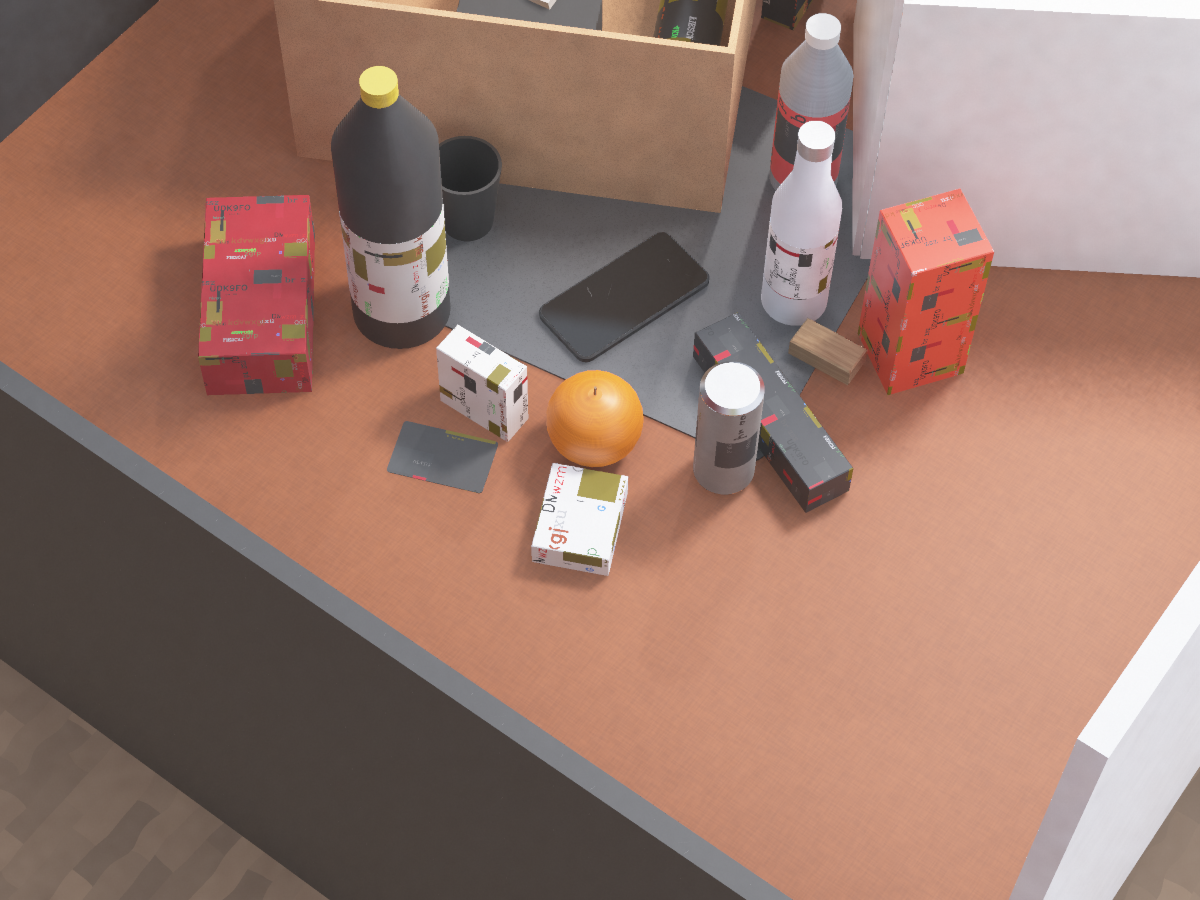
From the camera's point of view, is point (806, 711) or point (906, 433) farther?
point (906, 433)

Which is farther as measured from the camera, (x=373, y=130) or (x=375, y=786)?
(x=375, y=786)

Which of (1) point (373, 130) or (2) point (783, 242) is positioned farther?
(2) point (783, 242)

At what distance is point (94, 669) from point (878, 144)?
0.961 meters

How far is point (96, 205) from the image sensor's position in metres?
2.210

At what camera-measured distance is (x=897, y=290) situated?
2.003 metres

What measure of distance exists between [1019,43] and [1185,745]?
61.2cm

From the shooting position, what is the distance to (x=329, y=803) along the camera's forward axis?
2228mm

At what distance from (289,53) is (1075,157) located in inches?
27.25

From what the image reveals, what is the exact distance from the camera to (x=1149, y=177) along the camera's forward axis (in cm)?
206.1

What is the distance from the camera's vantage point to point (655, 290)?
2.153 meters

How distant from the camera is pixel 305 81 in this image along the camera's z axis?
7.039 ft

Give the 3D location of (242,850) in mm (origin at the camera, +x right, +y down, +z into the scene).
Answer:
(-376, 421, 2515)

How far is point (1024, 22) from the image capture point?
190.6 cm

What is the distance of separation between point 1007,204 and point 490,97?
466 mm

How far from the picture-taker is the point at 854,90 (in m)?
2.274

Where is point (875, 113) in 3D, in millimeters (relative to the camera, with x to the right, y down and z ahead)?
(233, -285, 2025)
